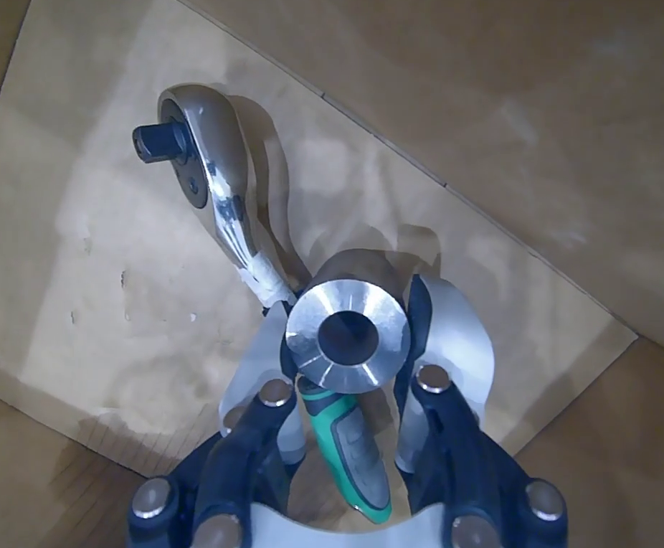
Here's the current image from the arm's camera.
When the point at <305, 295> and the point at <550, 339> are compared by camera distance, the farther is the point at <550, 339>.
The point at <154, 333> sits 169 mm from the camera.
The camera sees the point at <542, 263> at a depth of 138 mm.
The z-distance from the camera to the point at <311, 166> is 137 mm.
